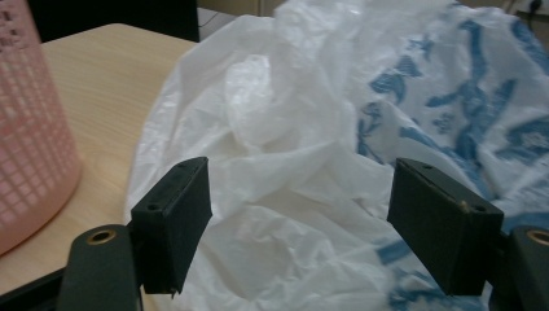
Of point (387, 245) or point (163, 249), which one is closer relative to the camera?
point (163, 249)

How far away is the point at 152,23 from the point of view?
133.0cm

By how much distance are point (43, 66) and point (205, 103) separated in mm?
127

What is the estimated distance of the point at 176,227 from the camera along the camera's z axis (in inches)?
2.92

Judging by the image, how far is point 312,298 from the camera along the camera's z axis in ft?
0.498

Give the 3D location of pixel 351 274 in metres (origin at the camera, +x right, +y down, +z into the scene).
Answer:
(0.041, 0.063, 0.148)

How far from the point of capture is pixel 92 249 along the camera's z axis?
60mm

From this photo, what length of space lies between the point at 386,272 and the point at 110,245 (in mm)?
128

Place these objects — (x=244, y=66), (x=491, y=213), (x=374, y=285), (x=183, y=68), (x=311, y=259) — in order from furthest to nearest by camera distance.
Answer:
1. (x=244, y=66)
2. (x=183, y=68)
3. (x=311, y=259)
4. (x=374, y=285)
5. (x=491, y=213)

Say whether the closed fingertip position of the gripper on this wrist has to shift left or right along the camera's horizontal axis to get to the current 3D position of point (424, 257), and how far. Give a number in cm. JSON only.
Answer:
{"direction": "right", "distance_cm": 3.5}

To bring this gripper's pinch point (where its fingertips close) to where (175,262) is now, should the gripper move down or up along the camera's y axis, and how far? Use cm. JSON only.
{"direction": "down", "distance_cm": 2.1}

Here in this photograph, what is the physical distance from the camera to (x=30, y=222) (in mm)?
232

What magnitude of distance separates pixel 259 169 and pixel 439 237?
123 millimetres

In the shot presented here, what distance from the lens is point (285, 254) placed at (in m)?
0.166

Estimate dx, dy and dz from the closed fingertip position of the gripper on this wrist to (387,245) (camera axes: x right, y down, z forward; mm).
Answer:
(50, 40, 32)

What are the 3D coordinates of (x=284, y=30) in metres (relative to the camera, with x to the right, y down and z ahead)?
(0.007, -0.087, 0.195)

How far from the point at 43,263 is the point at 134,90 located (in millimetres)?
281

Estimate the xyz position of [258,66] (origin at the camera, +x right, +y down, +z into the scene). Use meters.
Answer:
(-0.017, -0.096, 0.304)

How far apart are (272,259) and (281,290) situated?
0.018m

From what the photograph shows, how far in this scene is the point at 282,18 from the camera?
19.8 cm

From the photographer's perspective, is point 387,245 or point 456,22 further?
point 456,22

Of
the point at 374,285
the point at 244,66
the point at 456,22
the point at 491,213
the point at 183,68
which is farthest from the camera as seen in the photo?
the point at 244,66

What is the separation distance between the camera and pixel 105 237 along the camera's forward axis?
0.217 ft

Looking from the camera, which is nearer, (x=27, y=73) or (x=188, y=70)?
(x=27, y=73)

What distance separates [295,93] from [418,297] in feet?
0.454

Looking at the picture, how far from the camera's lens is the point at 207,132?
251 millimetres

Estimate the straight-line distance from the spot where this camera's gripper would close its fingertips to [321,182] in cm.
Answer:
8.9
